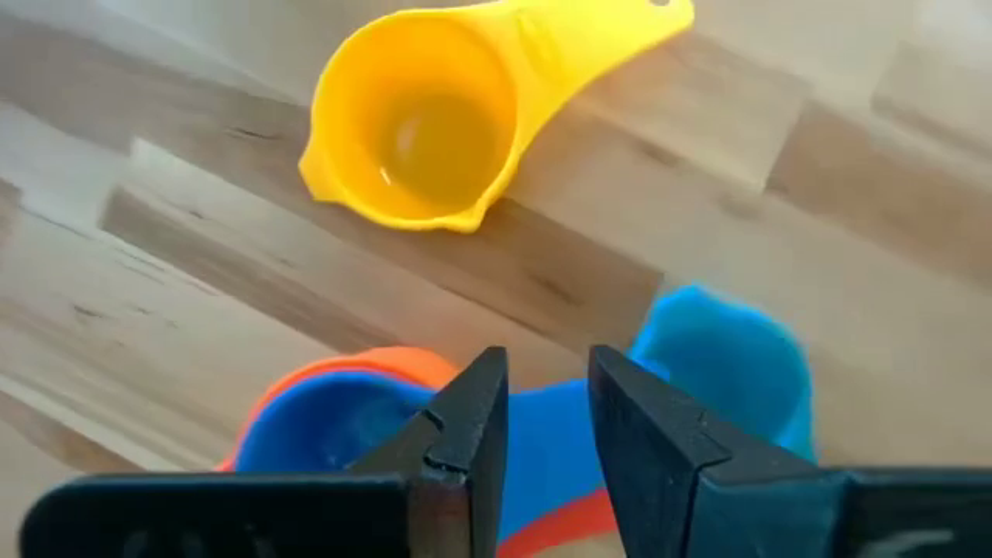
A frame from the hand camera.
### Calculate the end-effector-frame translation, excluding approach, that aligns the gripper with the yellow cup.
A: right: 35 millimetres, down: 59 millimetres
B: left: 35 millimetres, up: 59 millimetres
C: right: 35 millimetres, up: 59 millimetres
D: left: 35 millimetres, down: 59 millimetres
B

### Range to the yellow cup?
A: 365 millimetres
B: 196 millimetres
B

